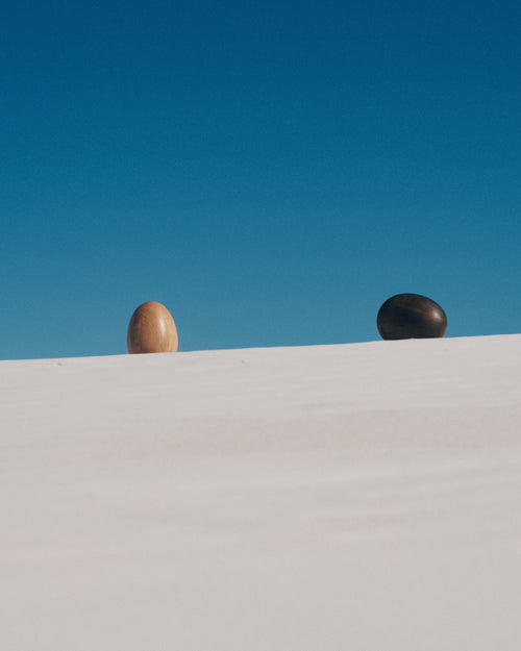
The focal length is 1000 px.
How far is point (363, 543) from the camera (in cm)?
45.2
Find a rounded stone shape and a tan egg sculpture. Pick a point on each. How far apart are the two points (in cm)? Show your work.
Rounded stone shape: at (411, 318), depth ≈ 101.9 cm
Tan egg sculpture: at (152, 330), depth ≈ 100.0 cm
Gap in the image plane ≈ 26.2 cm
Depth gap = 101.9 - 100.0 = 1.9 cm
Straight-line distance = sqrt(gap in the image plane^2 + depth gap^2) = sqrt(26.2^2 + 1.9^2) = 26.3 cm
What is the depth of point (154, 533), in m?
0.457
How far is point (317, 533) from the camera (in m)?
0.456
